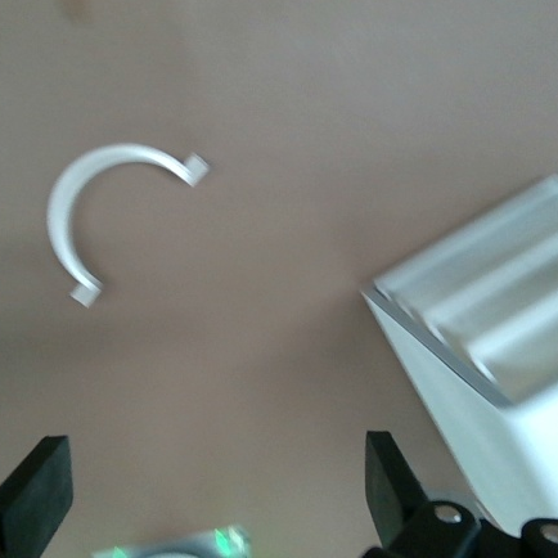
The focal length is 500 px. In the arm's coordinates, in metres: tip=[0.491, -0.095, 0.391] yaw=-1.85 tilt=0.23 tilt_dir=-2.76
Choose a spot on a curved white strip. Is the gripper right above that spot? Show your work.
Curved white strip: pixel (103, 158)
Going straight down, the gripper lands at: (191, 217)
Offset right in the picture ≈ -0.086 m
Offset up in the picture ≈ 0.066 m
Picture right, in the arm's axes = (cos(yaw), sin(yaw)) = (cos(-1.85), sin(-1.85)) = (-0.276, -0.961)
Picture up, in the arm's axes = (-sin(yaw), cos(yaw)) = (0.961, -0.276)
Move = offset right · picture right + offset up · picture up = -0.086 · (-0.276, -0.961) + 0.066 · (0.961, -0.276) = (0.087, 0.064) m
New position = tip + move = (0.491, -0.095) + (0.087, 0.064) = (0.578, -0.031) m
Length of the move = √(0.087² + 0.064²) = 0.108 m
Lined up (within 0.02 m)? 0.108 ≥ 0.02, so no
